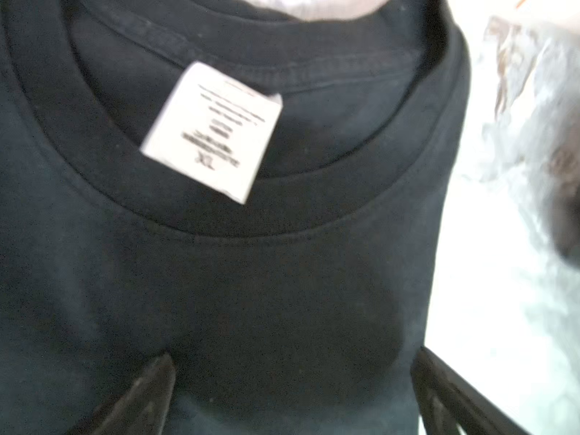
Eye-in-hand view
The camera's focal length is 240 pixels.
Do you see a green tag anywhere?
Nope
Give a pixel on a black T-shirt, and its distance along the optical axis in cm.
x=252, y=282, 9.1 centimeters
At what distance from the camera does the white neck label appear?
Around 8.3 centimeters
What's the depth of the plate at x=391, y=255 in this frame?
I don't see a plate.
